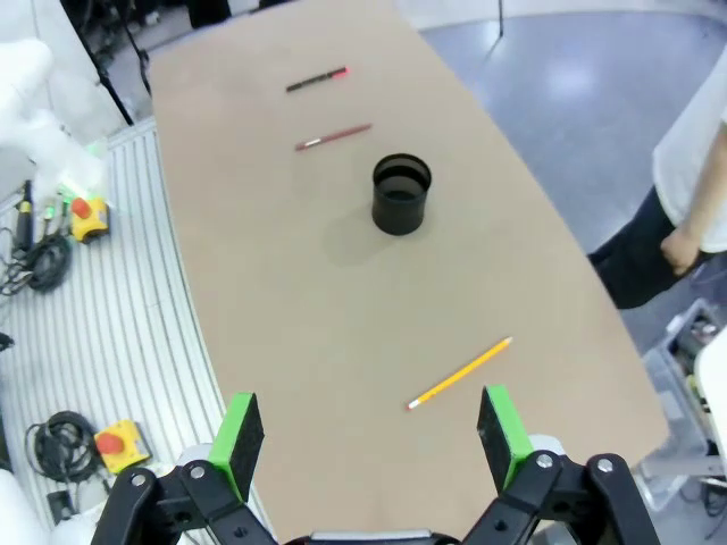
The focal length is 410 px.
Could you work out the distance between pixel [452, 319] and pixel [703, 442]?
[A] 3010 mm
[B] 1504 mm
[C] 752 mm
B
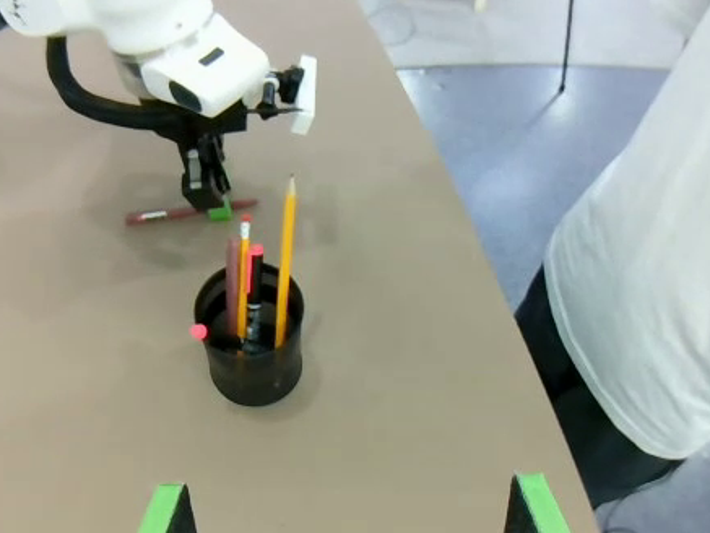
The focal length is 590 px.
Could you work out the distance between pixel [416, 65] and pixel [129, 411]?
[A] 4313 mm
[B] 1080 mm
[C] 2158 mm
C
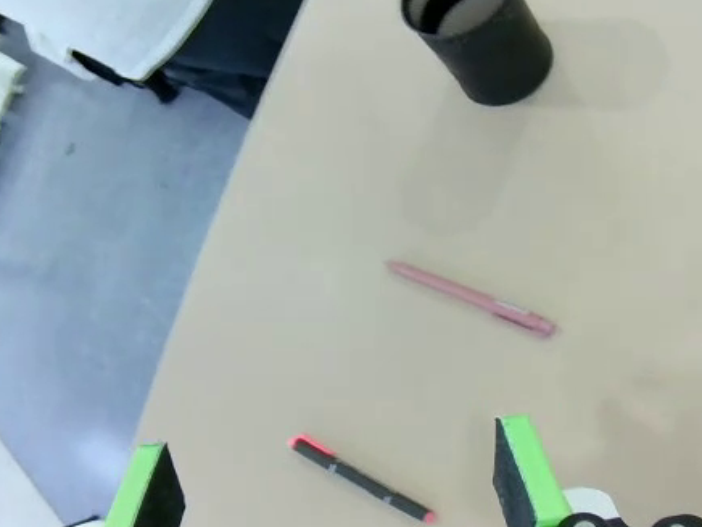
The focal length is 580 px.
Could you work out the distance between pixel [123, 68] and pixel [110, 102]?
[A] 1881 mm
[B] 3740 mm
A
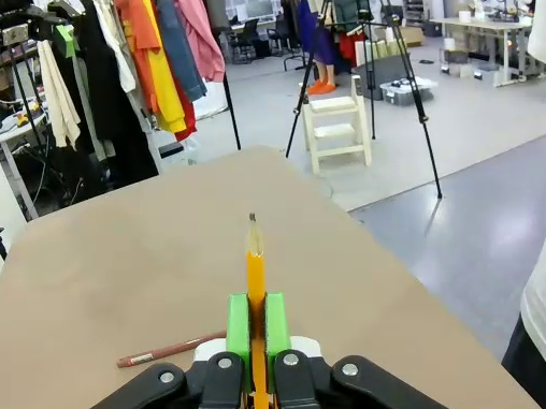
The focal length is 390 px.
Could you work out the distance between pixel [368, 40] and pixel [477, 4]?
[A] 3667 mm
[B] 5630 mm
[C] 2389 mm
C
